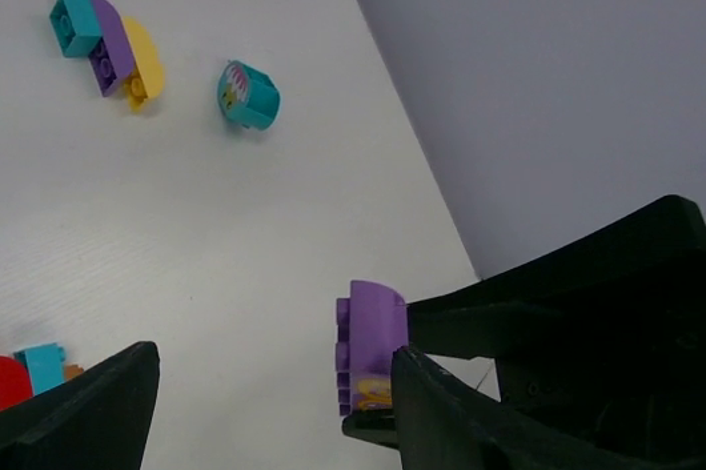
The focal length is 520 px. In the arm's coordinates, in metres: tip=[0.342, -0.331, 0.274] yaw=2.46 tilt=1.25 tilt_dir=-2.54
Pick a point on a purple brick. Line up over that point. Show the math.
Purple brick: pixel (373, 313)
Going straight down, the gripper lands at: (31, 396)
Gap right in the image ≈ 0.031 m
Gap up in the image ≈ 0.015 m
Image right, in the arm's axes = (cos(yaw), sin(yaw)) = (cos(2.46), sin(2.46)) = (-0.777, 0.630)
Image up, in the arm's axes = (-sin(yaw), cos(yaw)) = (-0.630, -0.777)
Move = gap right × image right + gap up × image up = 0.031 × (-0.777, 0.630) + 0.015 × (-0.630, -0.777) = (-0.034, 0.008) m
Goal = tip + move = (0.342, -0.331) + (-0.034, 0.008) = (0.308, -0.323) m
Distance to move = √((-0.034)² + 0.008²) = 0.035 m
Lined up before the move (within 0.02 m)? 0.035 ≥ 0.02, so no
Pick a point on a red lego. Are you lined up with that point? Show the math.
Red lego: pixel (7, 380)
Going straight down, the gripper lands at: (31, 396)
Gap right in the image ≈ -0.021 m
Gap up in the image ≈ 0.007 m
Image right, in the arm's axes = (cos(yaw), sin(yaw)) = (cos(2.46), sin(2.46)) = (-0.777, 0.630)
Image up, in the arm's axes = (-sin(yaw), cos(yaw)) = (-0.630, -0.777)
Move = gap right × image right + gap up × image up = -0.021 × (-0.777, 0.630) + 0.007 × (-0.630, -0.777) = (0.012, -0.019) m
Goal = tip + move = (0.342, -0.331) + (0.012, -0.019) = (0.354, -0.350) m
Distance to move = √(0.012² + (-0.019)²) = 0.022 m
Lined up (within 0.02 m)? 0.022 ≥ 0.02, so no
